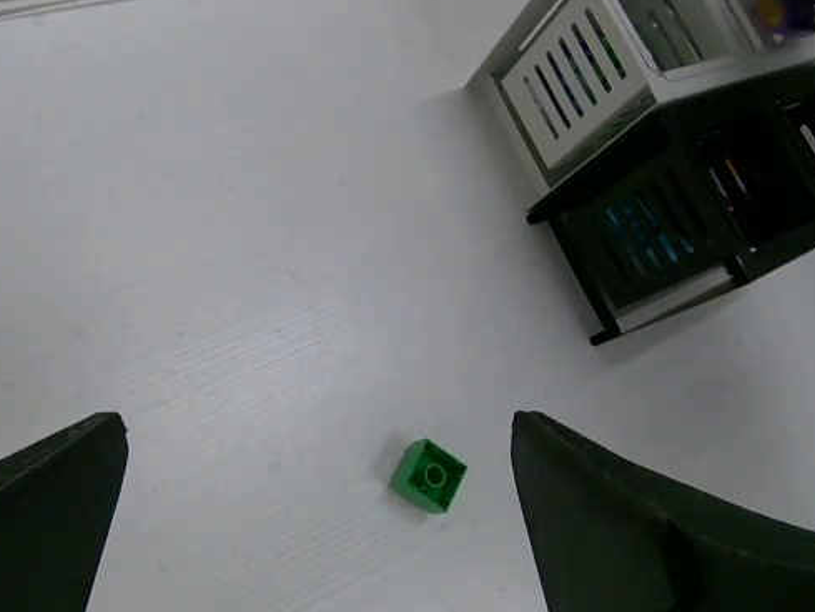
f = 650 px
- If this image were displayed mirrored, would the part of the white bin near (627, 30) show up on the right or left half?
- Left.
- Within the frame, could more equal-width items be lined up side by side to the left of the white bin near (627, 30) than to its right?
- Yes.
